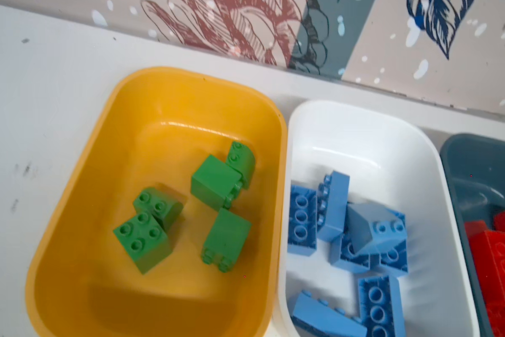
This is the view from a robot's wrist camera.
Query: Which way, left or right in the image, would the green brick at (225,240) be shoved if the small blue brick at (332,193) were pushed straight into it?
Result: left
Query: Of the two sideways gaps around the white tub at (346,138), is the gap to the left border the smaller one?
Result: no
